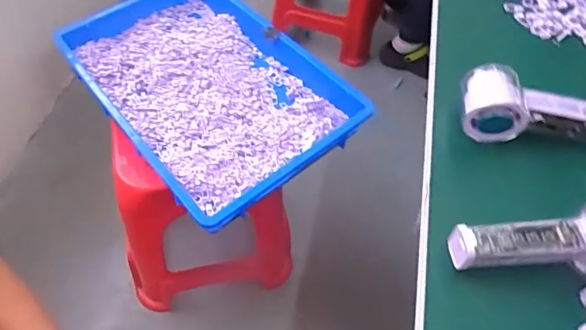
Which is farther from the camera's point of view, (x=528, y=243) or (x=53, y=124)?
(x=53, y=124)

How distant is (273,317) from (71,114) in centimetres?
88.5

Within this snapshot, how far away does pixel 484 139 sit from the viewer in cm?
49.1

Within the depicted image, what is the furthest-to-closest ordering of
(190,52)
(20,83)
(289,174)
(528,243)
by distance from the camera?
(20,83) → (190,52) → (289,174) → (528,243)

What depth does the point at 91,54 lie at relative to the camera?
81.5 centimetres

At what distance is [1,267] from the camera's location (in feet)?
1.141

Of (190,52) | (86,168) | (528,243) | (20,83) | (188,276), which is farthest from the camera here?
(86,168)

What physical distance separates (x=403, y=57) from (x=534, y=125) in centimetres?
101.7

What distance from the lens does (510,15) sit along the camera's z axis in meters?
0.609

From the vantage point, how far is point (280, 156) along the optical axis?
29.56 inches

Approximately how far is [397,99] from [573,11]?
785 mm

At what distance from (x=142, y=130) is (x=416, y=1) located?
0.974 m

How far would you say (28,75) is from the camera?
1260 mm

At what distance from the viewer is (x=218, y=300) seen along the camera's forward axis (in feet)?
3.352

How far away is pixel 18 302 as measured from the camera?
12.78 inches

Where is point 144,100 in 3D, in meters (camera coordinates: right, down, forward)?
(-0.283, -0.121, 0.796)

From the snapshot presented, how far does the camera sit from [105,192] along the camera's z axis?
1.452 metres

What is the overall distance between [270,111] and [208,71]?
0.148 meters

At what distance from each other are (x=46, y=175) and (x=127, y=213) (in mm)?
751

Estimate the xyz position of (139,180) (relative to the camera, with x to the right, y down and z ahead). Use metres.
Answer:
(-0.268, 0.026, 0.732)

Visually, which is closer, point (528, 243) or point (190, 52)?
point (528, 243)

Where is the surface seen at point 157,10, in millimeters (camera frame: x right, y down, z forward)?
(-297, -338, 912)
